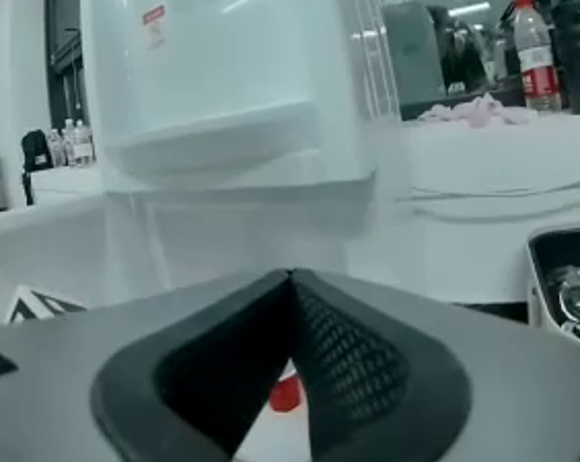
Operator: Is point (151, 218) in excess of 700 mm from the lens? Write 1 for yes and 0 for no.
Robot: 0
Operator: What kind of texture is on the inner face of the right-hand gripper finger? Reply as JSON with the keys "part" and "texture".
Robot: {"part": "inner face of the right gripper finger", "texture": "grid-like bumps"}
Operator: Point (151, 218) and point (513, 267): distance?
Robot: Approximately 520 mm
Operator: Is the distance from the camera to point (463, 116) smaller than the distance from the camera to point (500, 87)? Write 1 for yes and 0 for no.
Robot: 1
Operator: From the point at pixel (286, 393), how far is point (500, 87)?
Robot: Approximately 749 mm
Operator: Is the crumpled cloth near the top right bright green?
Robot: No, it is pale pink.
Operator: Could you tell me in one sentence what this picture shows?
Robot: A gripper with dark fingers closed to a point is in the foreground, facing a large glossy white object, with plastic bottles and a crumpled pink cloth in the background.
